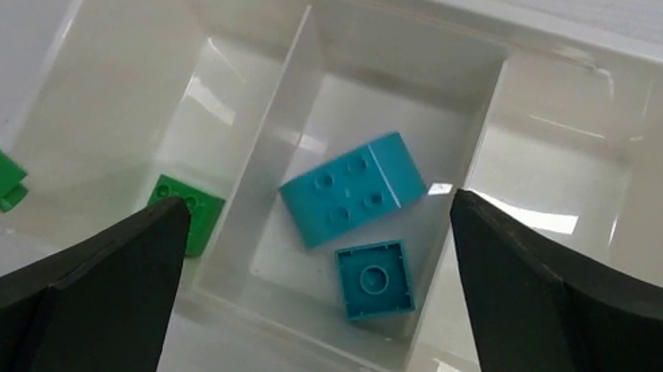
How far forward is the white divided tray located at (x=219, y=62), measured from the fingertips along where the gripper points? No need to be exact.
The white divided tray is 146 millimetres ahead.

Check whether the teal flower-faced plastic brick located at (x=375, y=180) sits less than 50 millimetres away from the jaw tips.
Nope

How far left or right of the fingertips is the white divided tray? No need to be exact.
About 61 millimetres left.

